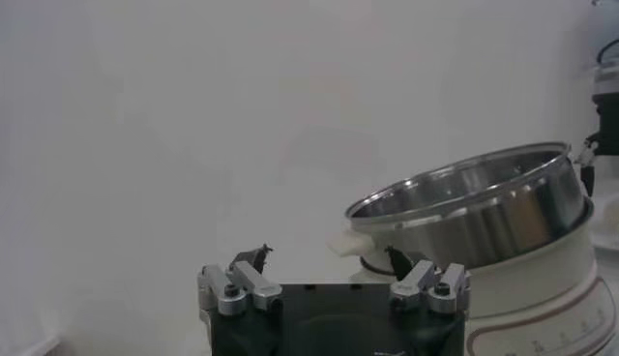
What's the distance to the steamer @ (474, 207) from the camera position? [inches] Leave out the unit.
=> 12.3
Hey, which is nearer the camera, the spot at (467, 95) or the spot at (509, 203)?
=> spot at (509, 203)
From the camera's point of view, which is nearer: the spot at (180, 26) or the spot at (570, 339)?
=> spot at (570, 339)
